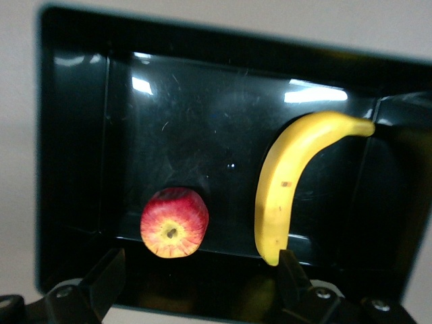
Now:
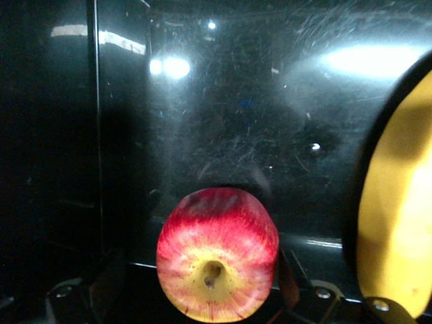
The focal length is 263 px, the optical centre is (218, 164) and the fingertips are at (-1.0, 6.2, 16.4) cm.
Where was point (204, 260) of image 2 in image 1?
[167, 223]
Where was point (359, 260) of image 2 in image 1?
[255, 230]
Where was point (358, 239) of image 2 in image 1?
[253, 218]
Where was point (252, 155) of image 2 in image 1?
[197, 169]
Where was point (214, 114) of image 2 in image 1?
[175, 145]
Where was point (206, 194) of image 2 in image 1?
[169, 190]
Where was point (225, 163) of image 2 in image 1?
[181, 173]
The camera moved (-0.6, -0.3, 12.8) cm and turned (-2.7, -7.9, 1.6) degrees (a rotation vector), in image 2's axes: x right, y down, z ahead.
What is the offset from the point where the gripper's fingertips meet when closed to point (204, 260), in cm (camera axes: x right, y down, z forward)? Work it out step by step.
Same point in image 1: (167, 223)
Lens distortion: small
Corrected for the turn = (167, 223) rotated by (2.7, 7.9, -1.6) degrees = (206, 210)
Shift in y = 210 - 260 = -50 px
Pixels from centre = 210 - 164 = 46 px
Depth = (focal length * move down - pixels from centre * move ahead) / shift = (263 * (-0.3) - 46 * 12.8) / (-50) = (-78.9 - 588.8) / (-50) = -667.7 / (-50) = 13.4 cm
Right of the camera = (x - centre x) * depth / focal length = (204 - 218) * 13.4 / 263 = -0.7 cm
Down from the camera = (y - centre y) * depth / focal length = (260 - 164) * 13.4 / 263 = 4.9 cm
From the fingertips = (right, down, depth) - fingertips = (-0.7, 4.9, 13.4) - (-1.0, 6.2, 16.4) = (0.3, -1.3, -3.0) cm
Between the fingers? maybe
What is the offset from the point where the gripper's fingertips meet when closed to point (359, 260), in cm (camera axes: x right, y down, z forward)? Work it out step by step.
Same point in image 1: (255, 230)
Lens distortion: small
Corrected for the turn = (255, 230) rotated by (2.7, 7.9, -1.6) degrees = (294, 217)
Shift in x = 294 - 359 = -65 px
Pixels from centre = 294 - 218 = 76 px
Depth = (focal length * move right - pixels from centre * move ahead) / shift = (263 * (-0.6) - 76 * 12.8) / (-65) = (-157.8 - 972.8) / (-65) = -1130.6 / (-65) = 17.4 cm
Right of the camera: about 9.5 cm
Down from the camera: about 6.4 cm
From the fingertips = (right, down, depth) - fingertips = (9.5, 6.4, 17.4) - (-1.0, 6.2, 16.4) = (10.5, 0.2, 1.0) cm
Between the fingers? no
